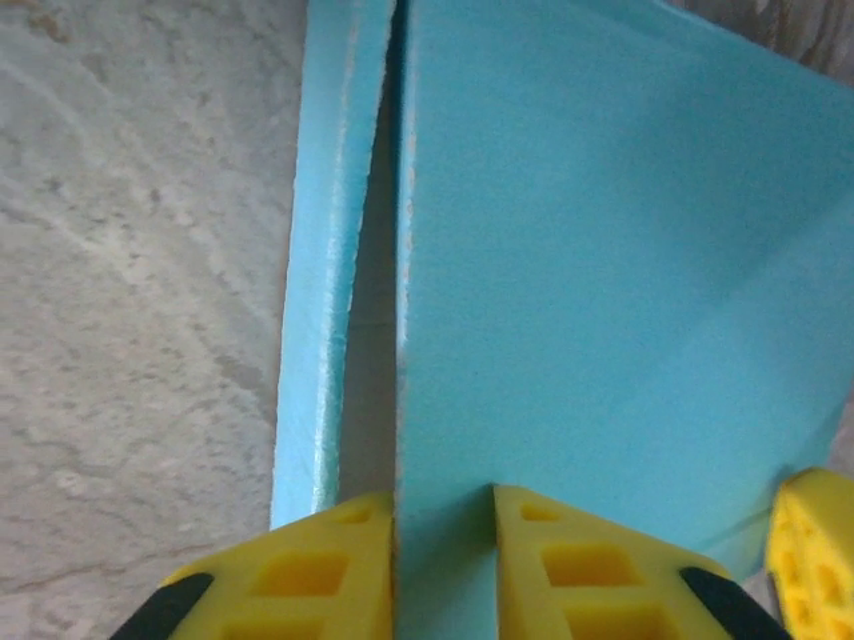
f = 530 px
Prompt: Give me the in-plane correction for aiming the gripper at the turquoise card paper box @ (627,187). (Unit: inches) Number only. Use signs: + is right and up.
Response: [1.5, 2.0]

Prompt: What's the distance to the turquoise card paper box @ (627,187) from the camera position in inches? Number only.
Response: 4.1

